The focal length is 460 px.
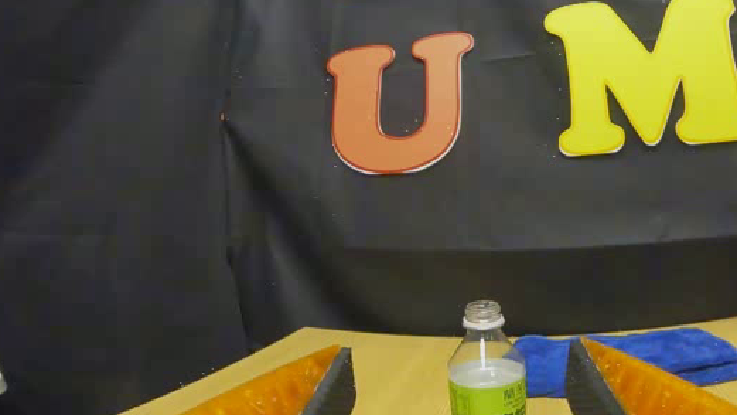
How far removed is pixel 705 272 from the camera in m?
0.52

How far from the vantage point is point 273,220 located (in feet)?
2.81

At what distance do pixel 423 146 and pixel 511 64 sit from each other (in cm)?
20.8

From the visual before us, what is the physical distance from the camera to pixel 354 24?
2.677ft

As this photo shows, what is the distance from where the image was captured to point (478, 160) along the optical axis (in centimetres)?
67.5

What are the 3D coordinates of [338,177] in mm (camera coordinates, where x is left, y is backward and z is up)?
(53, -793, 58)

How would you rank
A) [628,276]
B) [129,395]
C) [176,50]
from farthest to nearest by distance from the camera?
1. [176,50]
2. [129,395]
3. [628,276]

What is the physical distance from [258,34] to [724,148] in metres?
0.94

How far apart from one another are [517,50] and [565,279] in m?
0.41

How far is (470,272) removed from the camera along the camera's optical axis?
0.67 metres

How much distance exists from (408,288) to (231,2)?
81.3cm

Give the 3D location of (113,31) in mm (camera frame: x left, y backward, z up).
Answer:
(525, -731, 364)

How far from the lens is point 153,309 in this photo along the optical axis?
0.76 m

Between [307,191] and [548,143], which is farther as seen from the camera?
[307,191]

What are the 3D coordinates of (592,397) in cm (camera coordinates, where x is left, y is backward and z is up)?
(-6.0, -10.8, -6.4)

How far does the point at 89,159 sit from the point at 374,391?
0.64 metres

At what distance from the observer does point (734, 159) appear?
1.632 ft

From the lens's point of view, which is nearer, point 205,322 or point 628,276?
point 628,276

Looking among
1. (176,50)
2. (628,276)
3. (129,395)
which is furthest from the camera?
(176,50)

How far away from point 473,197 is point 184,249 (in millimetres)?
545

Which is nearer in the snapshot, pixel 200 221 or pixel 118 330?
pixel 118 330

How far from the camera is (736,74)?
0.49 meters

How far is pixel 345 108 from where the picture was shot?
79.7 centimetres
